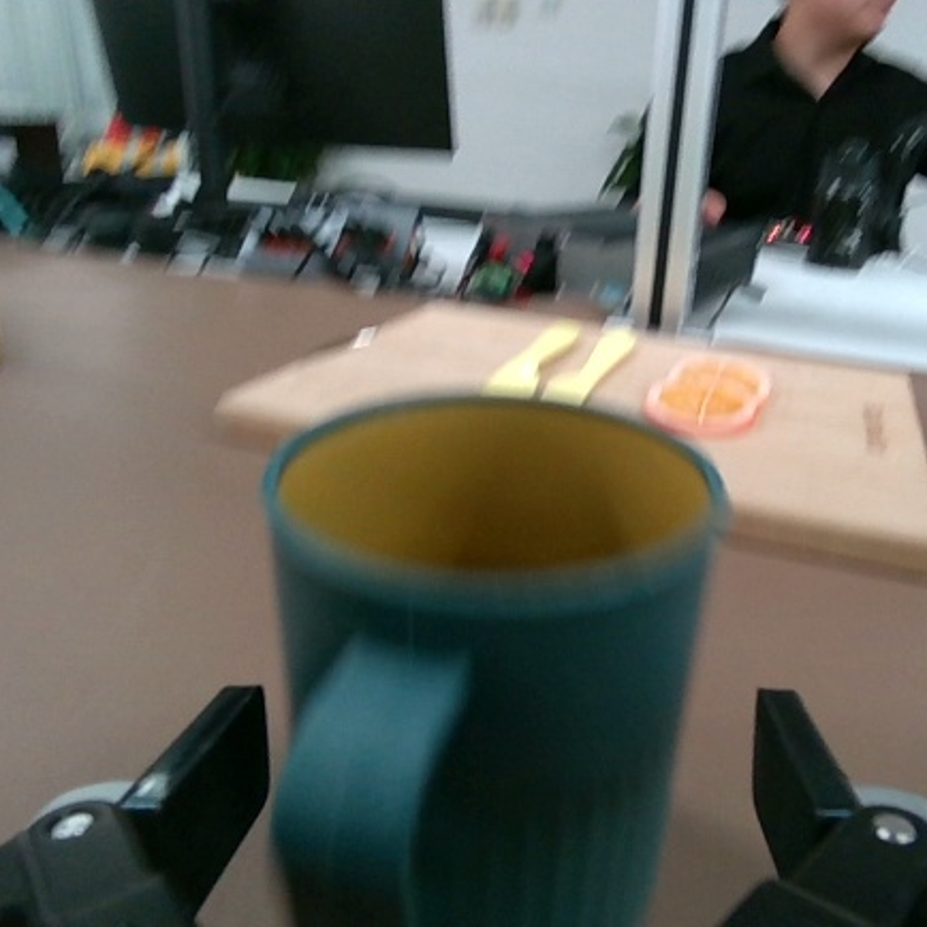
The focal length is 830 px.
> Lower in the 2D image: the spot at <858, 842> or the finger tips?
the spot at <858, 842>
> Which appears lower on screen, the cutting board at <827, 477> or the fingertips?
the fingertips
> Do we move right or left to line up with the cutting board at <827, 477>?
right
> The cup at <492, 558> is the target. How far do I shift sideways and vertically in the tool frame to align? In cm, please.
0.5 left; 3.0 up
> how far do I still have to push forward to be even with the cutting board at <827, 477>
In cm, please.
19.9
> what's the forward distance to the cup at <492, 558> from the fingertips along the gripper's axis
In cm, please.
2.4
